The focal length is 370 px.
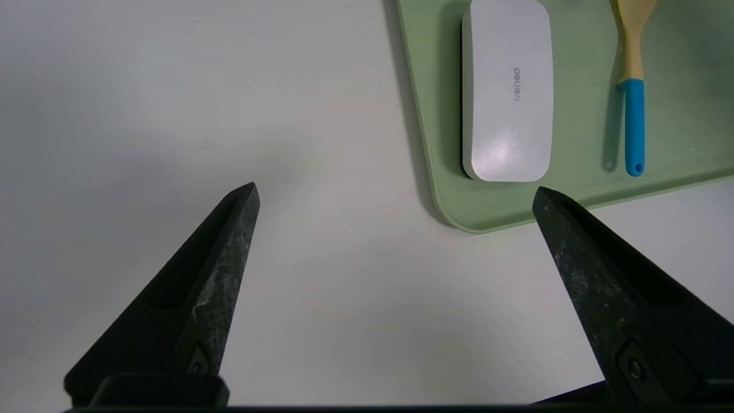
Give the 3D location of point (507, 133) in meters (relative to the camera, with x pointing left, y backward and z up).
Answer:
(-0.095, -0.248, 0.050)

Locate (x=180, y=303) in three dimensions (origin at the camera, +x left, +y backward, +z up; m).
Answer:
(0.039, -0.076, -0.020)

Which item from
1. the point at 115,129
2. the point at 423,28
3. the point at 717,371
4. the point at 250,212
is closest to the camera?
the point at 717,371

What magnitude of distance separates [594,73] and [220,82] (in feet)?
0.94

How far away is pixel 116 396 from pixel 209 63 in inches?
9.26

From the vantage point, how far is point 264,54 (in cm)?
25.1

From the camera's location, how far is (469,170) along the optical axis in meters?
0.25

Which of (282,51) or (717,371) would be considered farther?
(282,51)

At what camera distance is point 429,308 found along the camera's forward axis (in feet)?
0.89

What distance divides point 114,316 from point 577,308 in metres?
0.26

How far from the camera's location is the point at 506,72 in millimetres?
246

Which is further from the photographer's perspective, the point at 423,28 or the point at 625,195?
the point at 625,195

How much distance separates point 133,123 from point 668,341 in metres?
0.28

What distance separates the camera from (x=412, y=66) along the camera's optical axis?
0.26 m

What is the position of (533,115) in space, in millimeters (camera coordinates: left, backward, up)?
(-114, -250, 64)

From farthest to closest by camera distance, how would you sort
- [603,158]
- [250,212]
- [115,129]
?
1. [603,158]
2. [115,129]
3. [250,212]

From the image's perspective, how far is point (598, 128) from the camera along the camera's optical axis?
0.965 feet

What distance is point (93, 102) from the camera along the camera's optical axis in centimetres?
23.3

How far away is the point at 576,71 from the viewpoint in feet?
0.96

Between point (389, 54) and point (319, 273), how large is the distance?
16.4 cm

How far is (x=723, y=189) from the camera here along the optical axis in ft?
1.04

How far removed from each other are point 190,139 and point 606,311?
0.24 metres
